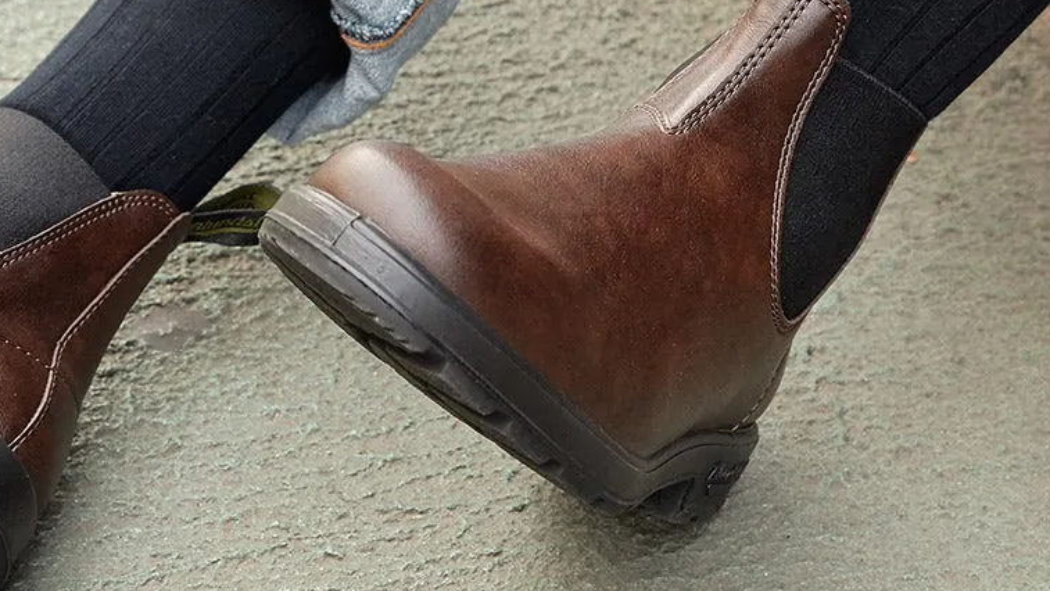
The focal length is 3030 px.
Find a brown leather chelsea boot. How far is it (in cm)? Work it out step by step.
Position in the image: (590, 269)
Opposite edges: (379, 355), (834, 60)
Span in the image = √((834 - 379)² + (355 - 60)²) = 542 px
True span ≈ 20.7 cm
Distance = focal length · true span / span in the image = 3030 · 20.7 / 542 = 115.7 cm
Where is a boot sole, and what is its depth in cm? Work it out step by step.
Position in the image: (483, 369)
Opposite edges: (262, 225), (712, 515)
Span in the image = √((712 - 262)² + (515 - 225)²) = 535 px
True span ≈ 19.7 cm
Distance = focal length · true span / span in the image = 3030 · 19.7 / 535 = 111.6 cm
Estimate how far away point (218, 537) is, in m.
1.270
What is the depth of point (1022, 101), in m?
1.534
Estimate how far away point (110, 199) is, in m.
1.248
